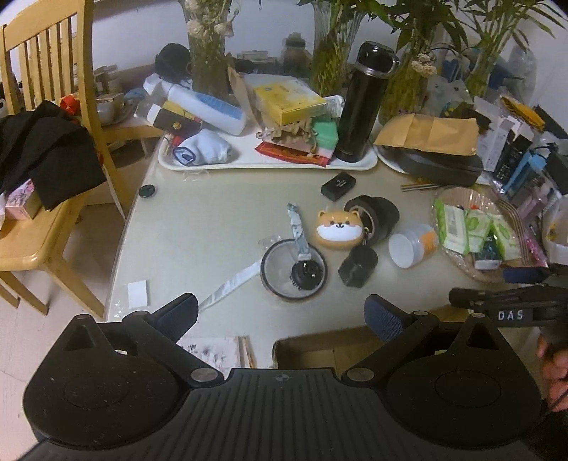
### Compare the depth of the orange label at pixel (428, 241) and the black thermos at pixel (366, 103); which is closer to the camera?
the orange label

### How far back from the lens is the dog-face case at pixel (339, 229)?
~13.5 in

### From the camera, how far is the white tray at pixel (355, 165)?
~19.0 in

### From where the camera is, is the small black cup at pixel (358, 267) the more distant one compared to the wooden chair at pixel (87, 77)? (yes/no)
no

